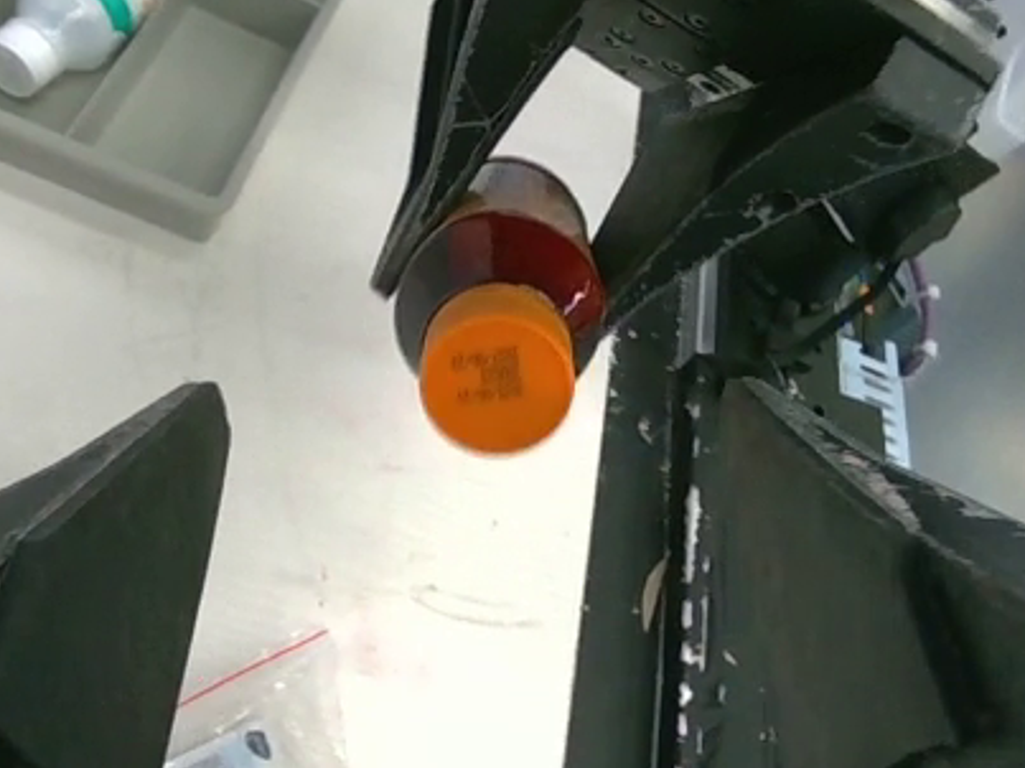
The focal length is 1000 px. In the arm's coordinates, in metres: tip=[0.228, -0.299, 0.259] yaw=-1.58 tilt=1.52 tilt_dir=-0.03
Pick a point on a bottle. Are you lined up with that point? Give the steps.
Bottle: at (92, 1)
Spot straight below the gripper: (249, 736)
Offset right in the picture ≈ -0.113 m
Offset up in the picture ≈ 0.286 m
Picture right, in the arm's axes = (cos(yaw), sin(yaw)) = (cos(-1.58), sin(-1.58)) = (-0.009, -1.000)
Picture up, in the arm's axes = (-sin(yaw), cos(yaw)) = (1.000, -0.009)
Move = offset right × picture right + offset up × picture up = -0.113 × (-0.009, -1.000) + 0.286 × (1.000, -0.009) = (0.287, 0.110) m
Target = tip + move = (0.228, -0.299) + (0.287, 0.110) = (0.515, -0.189) m
Length of the move = √(0.287² + 0.110²) = 0.307 m
Lined up (within 0.02 m)? 0.307 ≥ 0.02, so no
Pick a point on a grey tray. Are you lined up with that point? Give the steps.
Grey tray: at (153, 136)
Spot straight below the gripper: (249, 736)
Offset right in the picture ≈ -0.077 m
Offset up in the picture ≈ 0.254 m
Picture right, in the arm's axes = (cos(yaw), sin(yaw)) = (cos(-1.58), sin(-1.58)) = (-0.009, -1.000)
Picture up, in the arm's axes = (-sin(yaw), cos(yaw)) = (1.000, -0.009)
Move = offset right × picture right + offset up × picture up = -0.077 × (-0.009, -1.000) + 0.254 × (1.000, -0.009) = (0.255, 0.075) m
Target = tip + move = (0.228, -0.299) + (0.255, 0.075) = (0.483, -0.224) m
Length of the move = √(0.255² + 0.075²) = 0.266 m
Lined up (within 0.02 m)? 0.266 ≥ 0.02, so no
